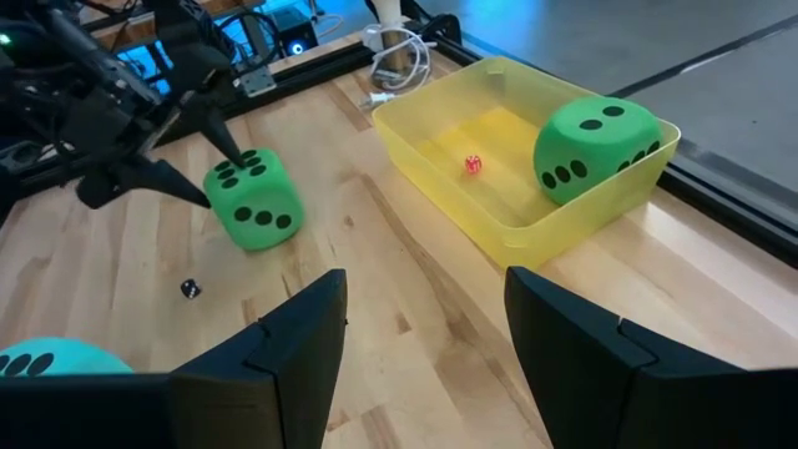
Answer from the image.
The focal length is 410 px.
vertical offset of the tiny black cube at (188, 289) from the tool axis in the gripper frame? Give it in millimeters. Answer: The gripper should go 147 mm down.
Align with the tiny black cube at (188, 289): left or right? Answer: It's left for the tiny black cube at (188, 289).
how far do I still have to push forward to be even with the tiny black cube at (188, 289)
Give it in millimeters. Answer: About 255 mm along the axis.
